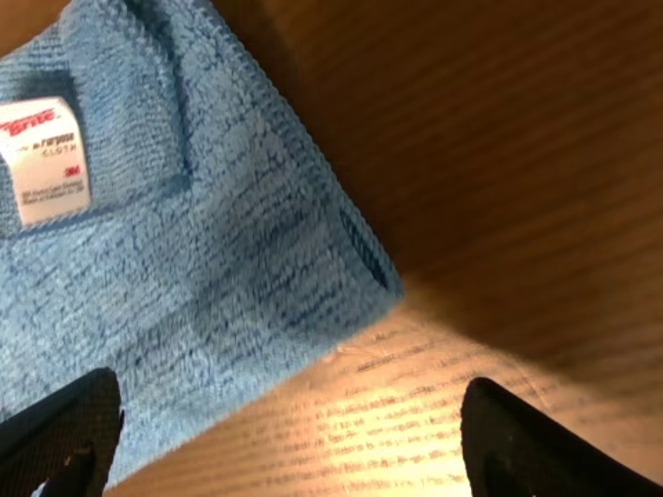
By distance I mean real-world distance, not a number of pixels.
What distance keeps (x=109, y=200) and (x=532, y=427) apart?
0.105m

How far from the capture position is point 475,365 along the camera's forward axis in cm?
11.6

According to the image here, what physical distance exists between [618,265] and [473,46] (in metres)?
0.059

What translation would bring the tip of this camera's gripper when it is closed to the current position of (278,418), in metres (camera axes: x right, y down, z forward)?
(-0.007, 0.017, 0.039)

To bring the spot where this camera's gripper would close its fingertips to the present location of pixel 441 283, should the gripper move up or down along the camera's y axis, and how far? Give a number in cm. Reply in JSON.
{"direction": "up", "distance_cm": 2.6}

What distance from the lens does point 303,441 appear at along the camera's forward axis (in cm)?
13.2

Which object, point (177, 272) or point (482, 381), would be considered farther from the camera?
point (177, 272)

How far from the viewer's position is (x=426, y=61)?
10.8cm

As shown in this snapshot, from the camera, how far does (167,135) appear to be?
107 millimetres

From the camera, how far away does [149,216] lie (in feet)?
0.400

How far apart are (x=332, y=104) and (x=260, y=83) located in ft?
0.066

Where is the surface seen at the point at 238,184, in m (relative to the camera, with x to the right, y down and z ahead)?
(-0.023, -0.016, 0.110)

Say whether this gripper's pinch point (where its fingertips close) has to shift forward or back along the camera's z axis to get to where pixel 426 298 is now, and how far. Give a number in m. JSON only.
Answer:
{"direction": "forward", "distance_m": 0.022}

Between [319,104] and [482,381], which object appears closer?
[482,381]

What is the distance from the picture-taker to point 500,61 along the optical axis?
0.104 metres

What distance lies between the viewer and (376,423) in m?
0.126

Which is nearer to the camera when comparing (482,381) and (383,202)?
(482,381)

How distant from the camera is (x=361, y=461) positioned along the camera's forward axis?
0.421 ft

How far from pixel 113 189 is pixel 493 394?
99 millimetres

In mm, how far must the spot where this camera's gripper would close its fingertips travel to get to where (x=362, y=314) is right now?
26

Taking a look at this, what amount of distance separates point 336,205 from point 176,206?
0.046m

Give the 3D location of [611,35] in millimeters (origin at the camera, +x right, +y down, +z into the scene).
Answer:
(58, -45, 98)

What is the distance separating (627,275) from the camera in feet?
0.343

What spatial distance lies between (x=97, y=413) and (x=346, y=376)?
0.217 feet

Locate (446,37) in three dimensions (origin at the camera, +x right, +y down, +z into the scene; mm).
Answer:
(26, -49, 106)
